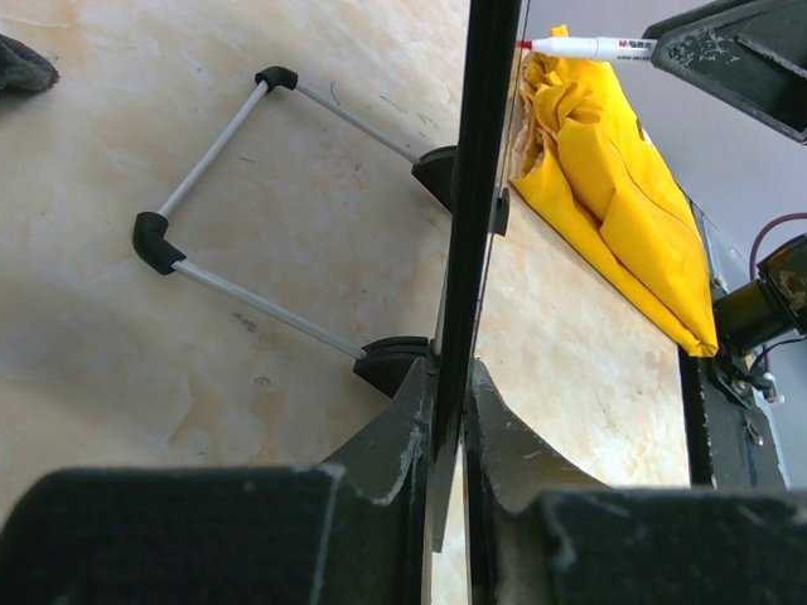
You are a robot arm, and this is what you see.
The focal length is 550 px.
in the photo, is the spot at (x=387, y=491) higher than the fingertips No.
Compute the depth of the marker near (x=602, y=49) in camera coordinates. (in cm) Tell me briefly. 23.8 cm from the camera.
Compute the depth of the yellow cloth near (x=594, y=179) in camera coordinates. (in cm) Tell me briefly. 43.0 cm from the camera.
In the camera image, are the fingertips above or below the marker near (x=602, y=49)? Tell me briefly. The fingertips appear below the marker near (x=602, y=49) in the camera image.
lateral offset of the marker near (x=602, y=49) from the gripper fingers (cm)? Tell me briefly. Should be 6.7 cm to the right.
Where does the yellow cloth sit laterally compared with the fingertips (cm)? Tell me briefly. Roughly 11.5 cm to the right.
